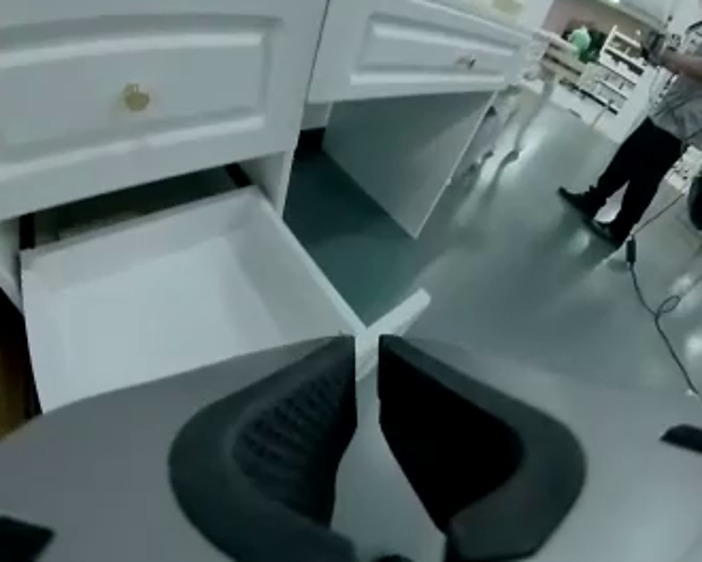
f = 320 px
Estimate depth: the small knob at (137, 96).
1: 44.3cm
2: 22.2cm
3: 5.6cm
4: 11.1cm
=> 2
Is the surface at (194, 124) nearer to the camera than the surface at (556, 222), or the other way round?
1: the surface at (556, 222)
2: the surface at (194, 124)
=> 2
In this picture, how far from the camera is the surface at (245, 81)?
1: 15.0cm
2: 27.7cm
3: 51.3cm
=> 2
